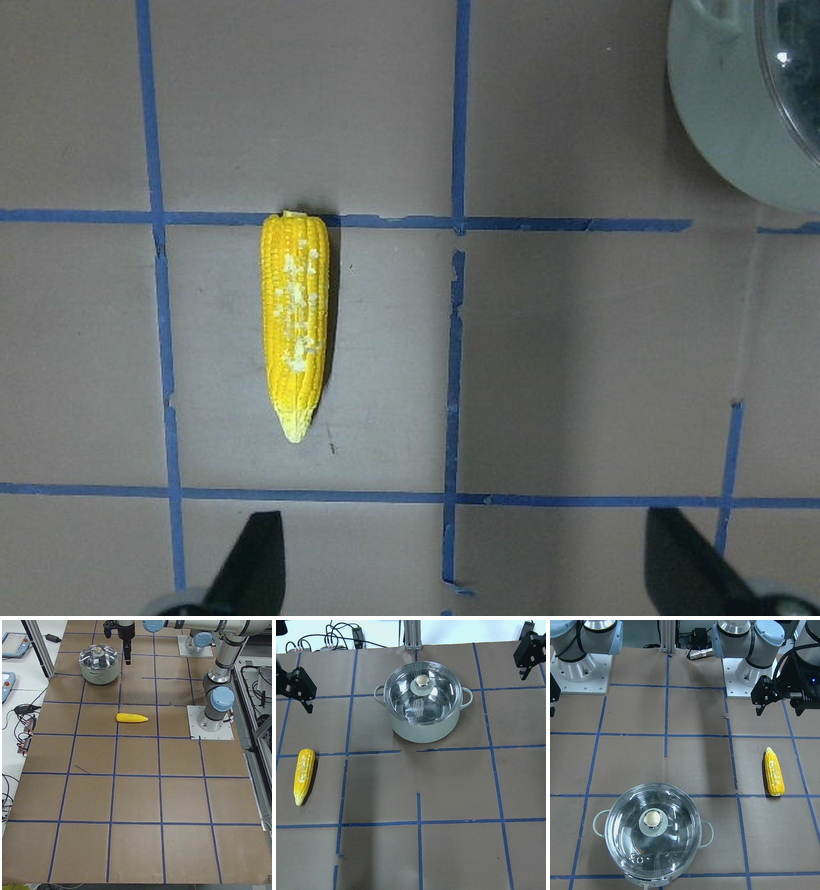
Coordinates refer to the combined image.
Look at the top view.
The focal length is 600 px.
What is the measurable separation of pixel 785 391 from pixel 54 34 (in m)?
0.648

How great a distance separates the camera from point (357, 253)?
0.483 metres

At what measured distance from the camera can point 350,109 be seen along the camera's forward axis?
0.458 meters

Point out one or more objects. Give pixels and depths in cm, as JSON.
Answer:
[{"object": "corn", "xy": [296, 327], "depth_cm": 44.6}]

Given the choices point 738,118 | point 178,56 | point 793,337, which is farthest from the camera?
point 793,337

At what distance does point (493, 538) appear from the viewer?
53.7 cm

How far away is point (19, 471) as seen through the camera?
52.6cm

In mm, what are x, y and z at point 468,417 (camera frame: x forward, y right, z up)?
(513, 41, -95)

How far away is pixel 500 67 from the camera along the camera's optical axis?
1.478ft

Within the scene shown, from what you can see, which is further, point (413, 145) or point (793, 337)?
point (793, 337)

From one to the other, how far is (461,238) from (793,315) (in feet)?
0.920

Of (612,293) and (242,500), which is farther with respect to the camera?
(242,500)

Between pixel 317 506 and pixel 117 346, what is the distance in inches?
8.62

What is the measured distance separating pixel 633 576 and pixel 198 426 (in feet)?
1.351

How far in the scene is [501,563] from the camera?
0.542m

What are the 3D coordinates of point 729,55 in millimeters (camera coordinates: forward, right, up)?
(365, 189, 153)

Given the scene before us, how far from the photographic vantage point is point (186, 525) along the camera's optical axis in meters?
0.536

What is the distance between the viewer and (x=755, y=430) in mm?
513
